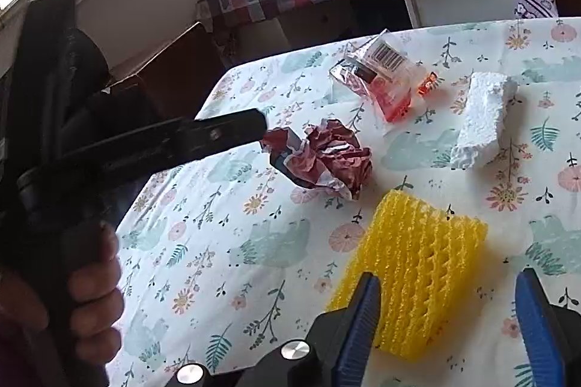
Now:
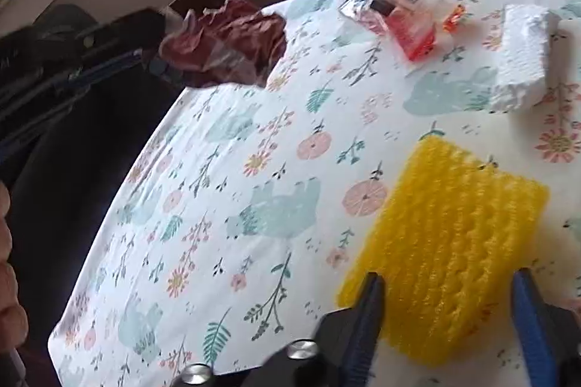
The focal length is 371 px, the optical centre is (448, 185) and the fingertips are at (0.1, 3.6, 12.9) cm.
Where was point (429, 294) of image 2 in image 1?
[393, 311]
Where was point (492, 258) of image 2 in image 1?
[446, 283]
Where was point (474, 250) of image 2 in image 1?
[432, 277]
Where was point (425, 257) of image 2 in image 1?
[395, 279]
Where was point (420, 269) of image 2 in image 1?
[392, 289]
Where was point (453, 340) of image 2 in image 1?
[411, 347]
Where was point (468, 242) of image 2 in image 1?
[428, 270]
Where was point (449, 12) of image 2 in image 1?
[423, 78]
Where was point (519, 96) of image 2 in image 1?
[472, 157]
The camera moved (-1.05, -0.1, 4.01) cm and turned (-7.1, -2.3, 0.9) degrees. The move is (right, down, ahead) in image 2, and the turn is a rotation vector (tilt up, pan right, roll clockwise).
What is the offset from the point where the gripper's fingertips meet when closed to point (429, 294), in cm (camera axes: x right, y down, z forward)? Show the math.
Same point in image 1: (393, 311)
Lens distortion: too large to triangulate
Estimated depth ≈ 12.2 cm
Right of the camera = (x - centre x) * depth / focal length = (429 - 448) * 12.2 / 371 = -0.6 cm
Down from the camera = (y - centre y) * depth / focal length = (294 - 185) * 12.2 / 371 = 3.6 cm
From the fingertips = (right, down, depth) - fingertips = (-0.6, 3.6, 12.2) - (0.1, 3.6, 12.9) = (-0.7, 0.0, -0.7) cm
Would closing now pinch that exact spot? yes
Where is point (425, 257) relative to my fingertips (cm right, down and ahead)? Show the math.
Same point in image 1: (395, 279)
Lens distortion: too large to triangulate
Estimated depth ≈ 12.8 cm
Right of the camera = (x - centre x) * depth / focal length = (425 - 448) * 12.8 / 371 = -0.8 cm
Down from the camera = (y - centre y) * depth / focal length = (257 - 185) * 12.8 / 371 = 2.5 cm
From the fingertips = (right, down, depth) - fingertips = (-0.8, 2.5, 12.8) - (0.1, 3.6, 12.9) = (-0.9, -1.1, -0.1) cm
Would closing now pinch that exact spot? maybe
